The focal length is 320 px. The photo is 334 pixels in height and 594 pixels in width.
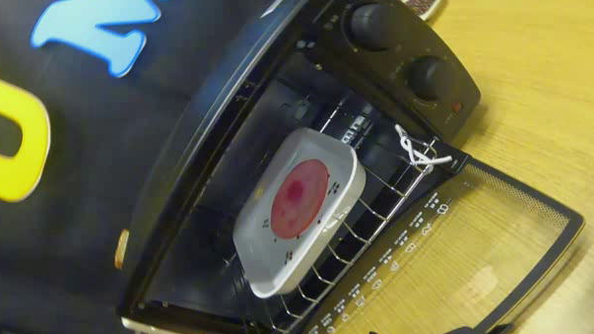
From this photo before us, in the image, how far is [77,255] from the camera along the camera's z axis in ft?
2.01

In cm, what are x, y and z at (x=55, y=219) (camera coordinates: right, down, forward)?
(-55.0, 10.9, 57.9)

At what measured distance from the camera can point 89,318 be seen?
25.37 inches

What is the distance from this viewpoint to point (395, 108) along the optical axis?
0.744 ft

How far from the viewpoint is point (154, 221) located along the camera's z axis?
185 millimetres

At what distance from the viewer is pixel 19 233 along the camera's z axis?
549 millimetres

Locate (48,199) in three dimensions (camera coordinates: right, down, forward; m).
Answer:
(-0.554, 0.055, 0.565)

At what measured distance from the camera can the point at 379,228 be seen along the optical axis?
0.772 ft

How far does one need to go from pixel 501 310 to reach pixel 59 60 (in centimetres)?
79.1

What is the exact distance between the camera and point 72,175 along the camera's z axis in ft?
1.89

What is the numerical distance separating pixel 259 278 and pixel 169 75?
516mm

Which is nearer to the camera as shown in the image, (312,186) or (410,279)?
(410,279)

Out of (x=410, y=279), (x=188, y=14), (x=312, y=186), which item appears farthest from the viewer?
(x=188, y=14)

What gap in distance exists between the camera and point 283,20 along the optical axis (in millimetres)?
173

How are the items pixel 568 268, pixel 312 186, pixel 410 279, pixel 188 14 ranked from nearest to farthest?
pixel 568 268 → pixel 410 279 → pixel 312 186 → pixel 188 14

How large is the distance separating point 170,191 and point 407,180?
16.8cm

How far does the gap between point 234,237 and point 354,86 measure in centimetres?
20.3

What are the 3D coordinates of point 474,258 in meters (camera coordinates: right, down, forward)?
(0.124, 0.068, 0.192)

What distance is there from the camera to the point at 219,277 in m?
0.31

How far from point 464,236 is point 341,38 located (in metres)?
0.18

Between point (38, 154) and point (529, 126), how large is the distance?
2.644ft

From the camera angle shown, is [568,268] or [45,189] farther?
[45,189]

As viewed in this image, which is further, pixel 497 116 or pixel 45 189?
pixel 45 189
